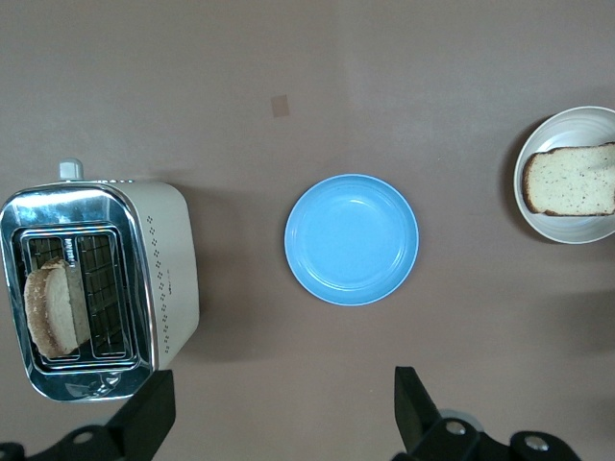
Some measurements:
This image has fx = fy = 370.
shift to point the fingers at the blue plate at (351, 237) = 2.8 inches right; 0.9 inches up
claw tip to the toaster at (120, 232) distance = 12.1 inches
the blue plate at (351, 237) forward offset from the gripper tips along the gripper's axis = 16.1 inches
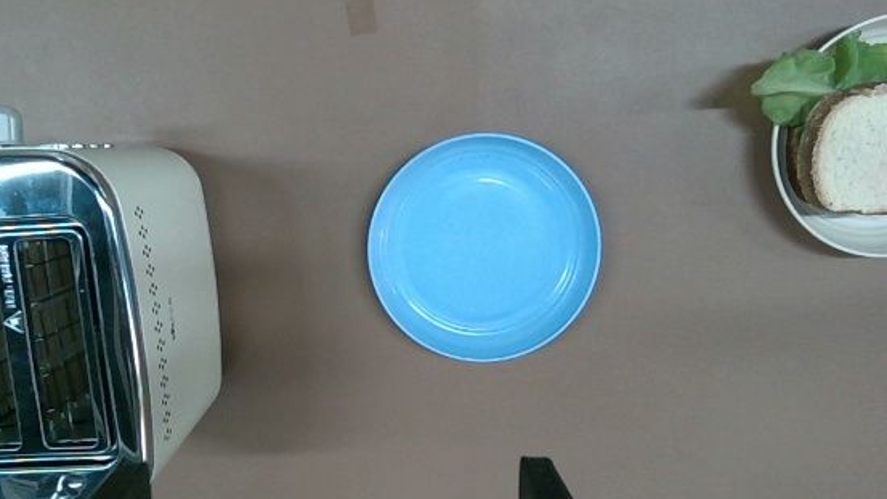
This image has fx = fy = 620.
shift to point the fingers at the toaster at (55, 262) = 8.0 inches left; 0.9 inches up
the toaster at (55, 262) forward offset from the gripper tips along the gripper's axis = 9.6 inches
